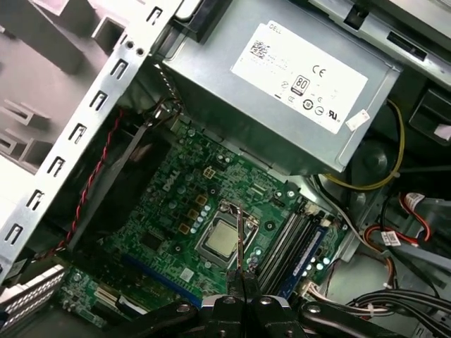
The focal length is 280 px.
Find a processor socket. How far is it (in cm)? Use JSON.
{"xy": [216, 246], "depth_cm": 30.7}
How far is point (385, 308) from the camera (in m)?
0.26
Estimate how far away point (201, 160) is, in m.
0.32
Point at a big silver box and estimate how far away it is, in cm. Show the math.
Pixel: (246, 115)
Opposite edges: (208, 38), (364, 132)
Size in the image = sqrt((364 - 208)**2 + (132 - 38)**2) = 182 px
True size ~ 11.6 cm
Distance from the camera = focal length * true size / size in the image = 280 * 11.6 / 182 = 17.8 cm
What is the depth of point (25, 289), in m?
0.23
